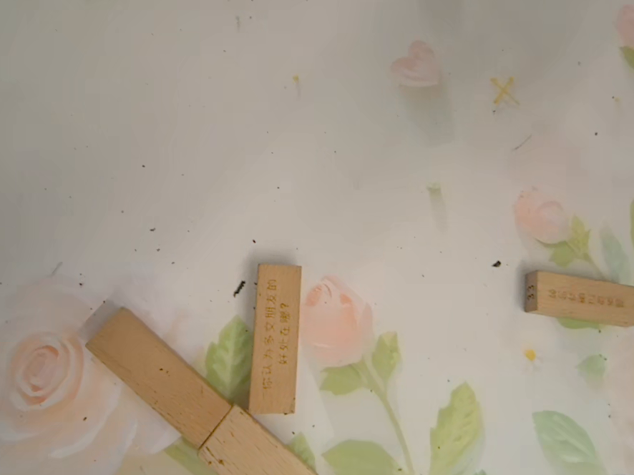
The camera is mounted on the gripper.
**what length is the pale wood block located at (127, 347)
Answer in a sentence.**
The span of the pale wood block located at (127, 347) along its longest direction is 7.5 cm.

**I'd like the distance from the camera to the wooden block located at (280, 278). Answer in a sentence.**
The z-distance from the camera to the wooden block located at (280, 278) is 27.1 cm.

